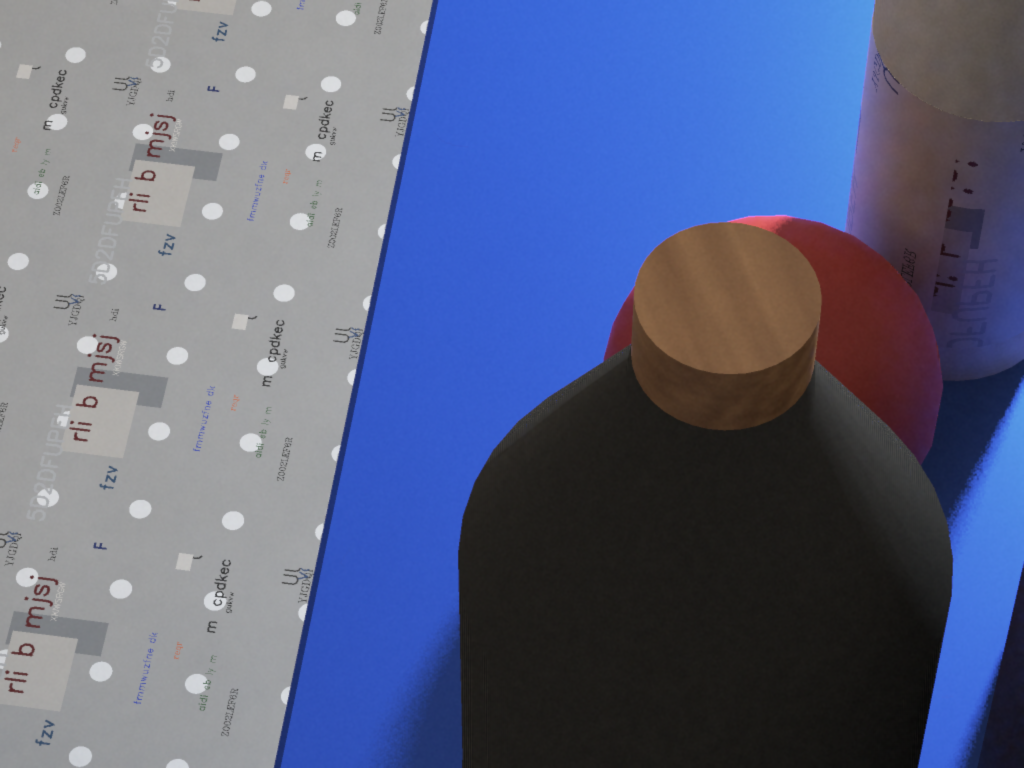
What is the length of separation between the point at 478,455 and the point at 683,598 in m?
0.333

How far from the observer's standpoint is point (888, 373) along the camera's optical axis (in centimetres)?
86.0

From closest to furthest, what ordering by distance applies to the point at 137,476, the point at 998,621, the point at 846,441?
1. the point at 846,441
2. the point at 998,621
3. the point at 137,476

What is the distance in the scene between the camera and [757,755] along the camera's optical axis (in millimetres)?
611

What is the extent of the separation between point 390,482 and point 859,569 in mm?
329

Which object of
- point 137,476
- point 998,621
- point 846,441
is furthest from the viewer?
point 137,476

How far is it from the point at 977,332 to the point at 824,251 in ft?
0.231

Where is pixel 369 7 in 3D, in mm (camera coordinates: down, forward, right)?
(-226, 2153, -86)

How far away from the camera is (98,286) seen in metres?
2.036

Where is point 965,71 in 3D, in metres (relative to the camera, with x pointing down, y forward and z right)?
(-0.073, 0.839, 0.106)

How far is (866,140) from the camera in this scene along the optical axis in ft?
2.925

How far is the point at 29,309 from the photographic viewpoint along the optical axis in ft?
6.650

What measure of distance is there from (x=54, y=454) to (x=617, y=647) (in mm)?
1393

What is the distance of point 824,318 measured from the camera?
85.8 cm

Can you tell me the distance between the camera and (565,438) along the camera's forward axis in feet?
1.999

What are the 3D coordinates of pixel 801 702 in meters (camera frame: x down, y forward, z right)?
(0.054, 0.608, 0.049)

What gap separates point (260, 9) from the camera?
2152 millimetres

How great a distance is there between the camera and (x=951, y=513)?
0.917 m

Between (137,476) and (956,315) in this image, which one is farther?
(137,476)

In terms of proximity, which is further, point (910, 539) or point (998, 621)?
point (998, 621)

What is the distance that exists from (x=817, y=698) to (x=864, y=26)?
431 mm

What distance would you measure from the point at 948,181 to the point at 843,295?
1.57 inches

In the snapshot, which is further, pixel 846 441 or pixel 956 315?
pixel 956 315
